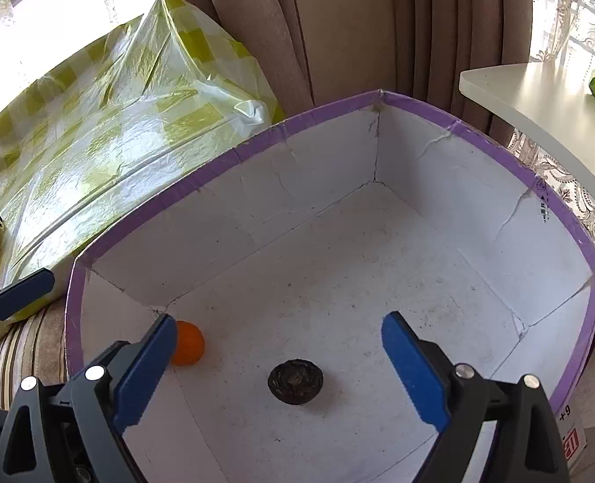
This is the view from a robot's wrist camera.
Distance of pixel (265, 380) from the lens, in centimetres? 19.9 centimetres, roughly.
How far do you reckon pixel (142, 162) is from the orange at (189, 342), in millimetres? ~166 millimetres
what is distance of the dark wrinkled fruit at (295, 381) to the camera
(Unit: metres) Estimated at 0.178 metres.
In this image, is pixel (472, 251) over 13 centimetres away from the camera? Yes
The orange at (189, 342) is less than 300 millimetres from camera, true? Yes
